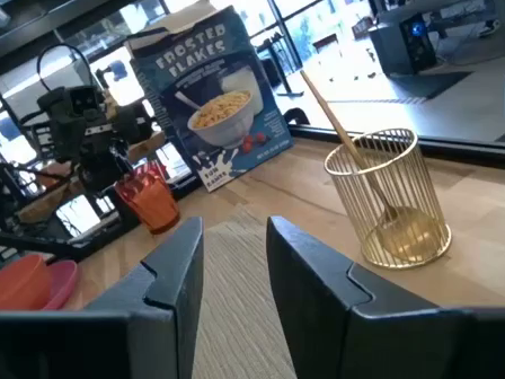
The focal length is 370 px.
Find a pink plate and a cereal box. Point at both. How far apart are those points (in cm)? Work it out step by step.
Pink plate: pixel (63, 270), depth ≈ 70.5 cm
Cereal box: pixel (195, 62), depth ≈ 71.3 cm
Gap across the image ≈ 47.6 cm
Depth gap = 71.3 − 70.5 = 0.8 cm
Distance = √(gap across the image² + depth gap²) = √(47.6² + 0.8²) = 47.6 cm
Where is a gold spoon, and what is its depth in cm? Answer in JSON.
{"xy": [406, 230], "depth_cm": 33.9}
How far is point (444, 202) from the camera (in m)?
0.404
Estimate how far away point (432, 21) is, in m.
3.233
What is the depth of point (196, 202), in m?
0.763
